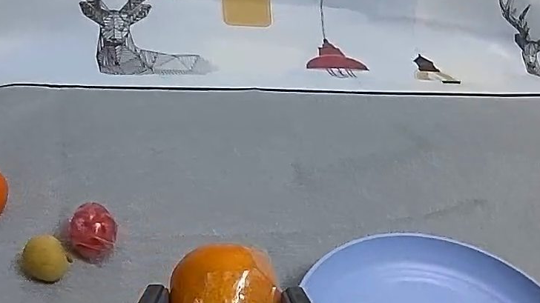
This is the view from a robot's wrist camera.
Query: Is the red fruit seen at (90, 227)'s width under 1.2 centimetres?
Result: No.
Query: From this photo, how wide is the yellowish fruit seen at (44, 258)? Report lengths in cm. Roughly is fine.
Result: 3 centimetres.
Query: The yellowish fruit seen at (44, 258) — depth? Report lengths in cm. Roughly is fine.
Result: 30 centimetres.
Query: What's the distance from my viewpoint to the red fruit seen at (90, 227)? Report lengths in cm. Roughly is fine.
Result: 32 centimetres.
